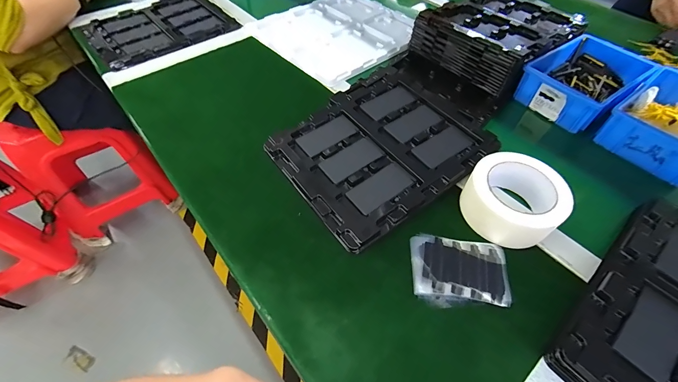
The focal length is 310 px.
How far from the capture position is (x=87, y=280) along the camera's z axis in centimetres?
116.3

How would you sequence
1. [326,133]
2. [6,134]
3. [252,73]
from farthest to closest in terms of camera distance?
[6,134] > [252,73] > [326,133]

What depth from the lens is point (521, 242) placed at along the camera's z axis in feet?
1.228

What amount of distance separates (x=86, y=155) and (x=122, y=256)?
474 mm

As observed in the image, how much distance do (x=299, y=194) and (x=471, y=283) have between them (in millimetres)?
234

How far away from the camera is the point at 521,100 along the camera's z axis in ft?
1.826

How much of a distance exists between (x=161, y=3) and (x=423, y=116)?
0.723 metres

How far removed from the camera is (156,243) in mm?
1236

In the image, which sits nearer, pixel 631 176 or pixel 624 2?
pixel 631 176

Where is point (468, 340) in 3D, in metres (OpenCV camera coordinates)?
(0.133, 0.153, 0.317)

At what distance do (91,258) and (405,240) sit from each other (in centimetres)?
129.2

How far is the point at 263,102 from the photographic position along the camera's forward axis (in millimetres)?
536

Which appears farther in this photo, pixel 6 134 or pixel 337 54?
pixel 6 134

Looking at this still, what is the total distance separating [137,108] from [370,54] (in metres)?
0.447

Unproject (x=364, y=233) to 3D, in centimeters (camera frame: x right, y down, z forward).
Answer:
(3.0, 5.0, 36.8)

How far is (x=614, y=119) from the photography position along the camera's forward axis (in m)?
0.475

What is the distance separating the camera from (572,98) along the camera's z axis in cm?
49.4

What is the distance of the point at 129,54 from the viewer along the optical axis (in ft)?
2.069

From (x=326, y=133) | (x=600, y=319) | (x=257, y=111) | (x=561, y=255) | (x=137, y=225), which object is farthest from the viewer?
(x=137, y=225)

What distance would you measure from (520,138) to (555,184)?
257 millimetres

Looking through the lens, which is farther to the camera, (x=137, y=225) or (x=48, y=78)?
(x=137, y=225)

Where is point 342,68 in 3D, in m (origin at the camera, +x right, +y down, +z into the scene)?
(0.007, -0.236, 0.596)

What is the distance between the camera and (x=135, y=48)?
0.643 metres
